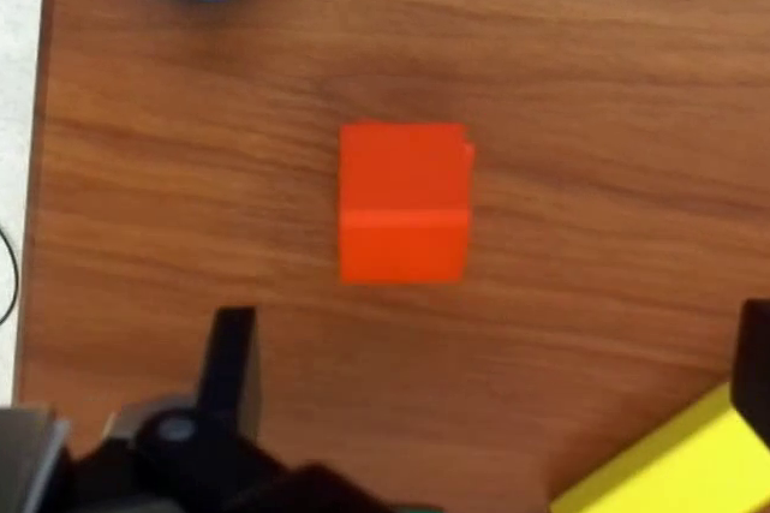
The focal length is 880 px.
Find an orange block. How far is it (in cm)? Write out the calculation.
Location: (407, 161)
Edge pixels: (405, 282), (407, 123)
Span in the image = √((407 − 405)² + (282 − 123)²) = 159 px
True span ≈ 4.1 cm
Depth = focal length × true span ÷ span in the image = 880 × 4.1 ÷ 159 = 22.7 cm
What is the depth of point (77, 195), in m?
0.255
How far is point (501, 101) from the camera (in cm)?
24.6
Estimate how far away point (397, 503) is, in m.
0.278
